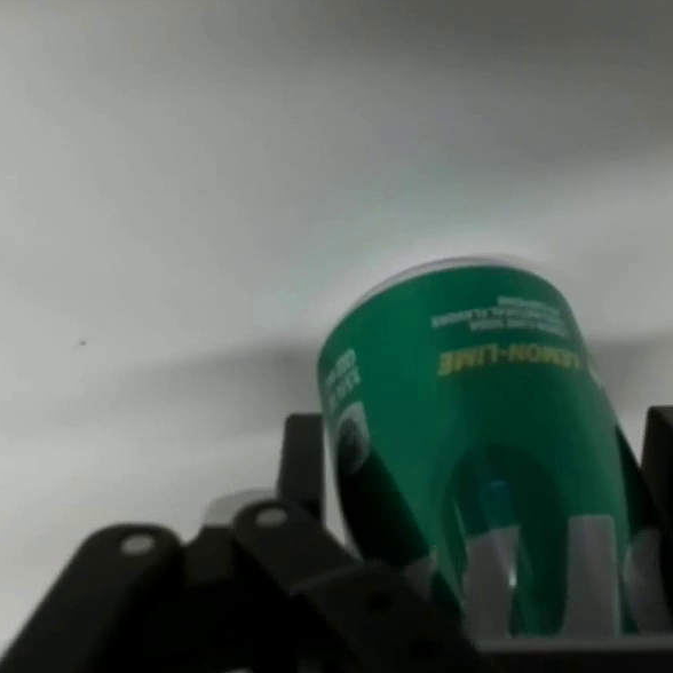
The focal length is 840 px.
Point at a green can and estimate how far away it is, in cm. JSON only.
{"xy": [496, 503], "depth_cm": 13.5}
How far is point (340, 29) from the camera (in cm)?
12.5
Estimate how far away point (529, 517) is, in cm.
13.3
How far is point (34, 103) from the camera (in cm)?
12.7
